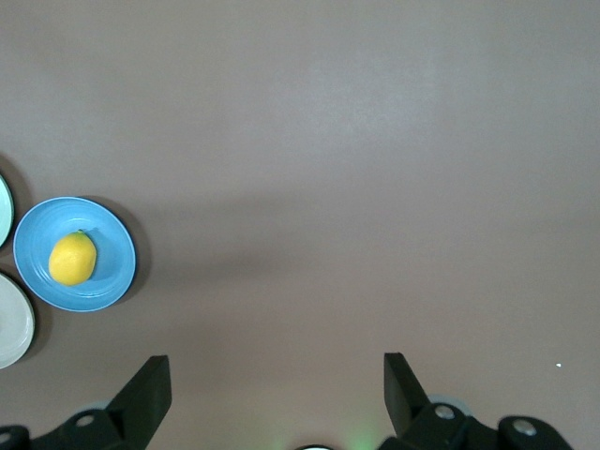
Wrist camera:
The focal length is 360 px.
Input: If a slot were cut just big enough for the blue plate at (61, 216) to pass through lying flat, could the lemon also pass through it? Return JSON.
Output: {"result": "yes"}
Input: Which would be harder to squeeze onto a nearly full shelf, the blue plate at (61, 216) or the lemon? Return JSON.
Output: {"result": "the blue plate"}
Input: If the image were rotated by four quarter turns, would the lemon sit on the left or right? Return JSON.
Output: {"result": "left"}
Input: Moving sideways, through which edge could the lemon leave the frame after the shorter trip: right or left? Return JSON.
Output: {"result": "left"}
